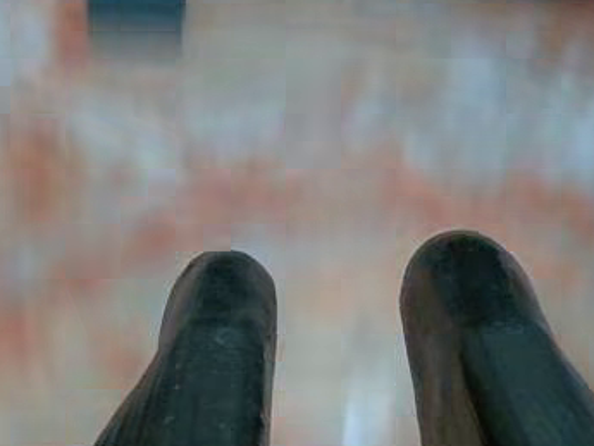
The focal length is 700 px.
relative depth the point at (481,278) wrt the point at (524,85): -16.9 inches
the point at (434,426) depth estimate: 3.3 inches
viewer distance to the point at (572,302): 13.3 inches
